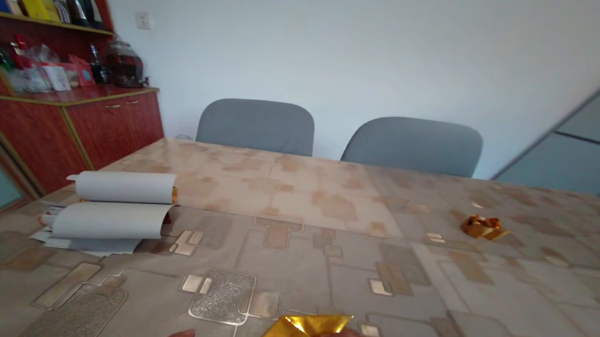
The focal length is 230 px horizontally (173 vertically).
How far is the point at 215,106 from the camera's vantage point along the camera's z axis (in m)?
0.797

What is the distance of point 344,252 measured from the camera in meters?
0.354

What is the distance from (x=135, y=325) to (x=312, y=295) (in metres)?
0.201

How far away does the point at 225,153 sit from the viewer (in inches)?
26.08

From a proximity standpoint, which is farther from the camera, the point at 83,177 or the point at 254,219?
the point at 254,219

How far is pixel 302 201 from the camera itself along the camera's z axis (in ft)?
1.573

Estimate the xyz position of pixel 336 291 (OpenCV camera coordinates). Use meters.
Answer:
(0.048, 0.208, 0.277)

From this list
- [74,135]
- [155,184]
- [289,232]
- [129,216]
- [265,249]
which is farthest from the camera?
[74,135]

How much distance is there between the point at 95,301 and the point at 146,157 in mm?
467

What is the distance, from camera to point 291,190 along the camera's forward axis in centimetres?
51.4

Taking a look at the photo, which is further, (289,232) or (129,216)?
(289,232)

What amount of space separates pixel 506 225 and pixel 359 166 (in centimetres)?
36.2

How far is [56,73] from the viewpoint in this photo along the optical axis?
1015 millimetres

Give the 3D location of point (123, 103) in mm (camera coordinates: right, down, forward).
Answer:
(-993, -498, 1220)

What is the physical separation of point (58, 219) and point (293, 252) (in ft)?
1.023

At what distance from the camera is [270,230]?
36.7 cm

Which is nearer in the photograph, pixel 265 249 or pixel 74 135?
pixel 265 249

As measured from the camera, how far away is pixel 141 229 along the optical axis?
231mm

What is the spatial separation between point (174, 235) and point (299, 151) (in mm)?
603

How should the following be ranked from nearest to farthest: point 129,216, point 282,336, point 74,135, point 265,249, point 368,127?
point 282,336 < point 129,216 < point 265,249 < point 368,127 < point 74,135

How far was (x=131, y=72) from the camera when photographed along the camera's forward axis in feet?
4.459

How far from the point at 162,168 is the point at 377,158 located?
0.636 metres

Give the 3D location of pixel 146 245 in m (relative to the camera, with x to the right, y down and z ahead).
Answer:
(-0.219, 0.144, 0.277)
